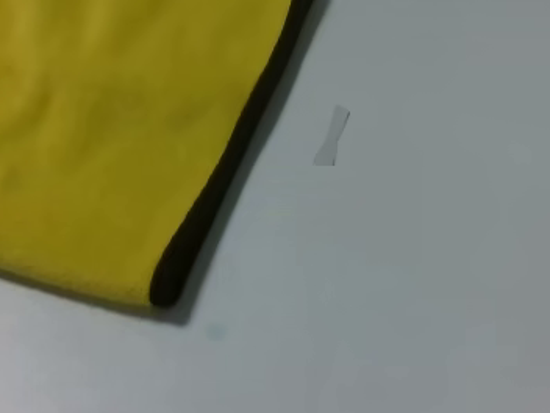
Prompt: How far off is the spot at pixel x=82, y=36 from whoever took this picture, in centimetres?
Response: Approx. 51.1 centimetres.

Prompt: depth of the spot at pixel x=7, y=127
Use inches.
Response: Approx. 18.7 inches.

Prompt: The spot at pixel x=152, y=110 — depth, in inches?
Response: Approx. 19.0 inches.

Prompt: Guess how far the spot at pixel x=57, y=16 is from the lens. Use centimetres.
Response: Approx. 52.1 centimetres.

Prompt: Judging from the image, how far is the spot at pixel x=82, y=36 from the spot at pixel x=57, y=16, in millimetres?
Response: Approx. 22 millimetres.

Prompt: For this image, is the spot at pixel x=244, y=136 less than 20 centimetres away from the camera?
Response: Nope.

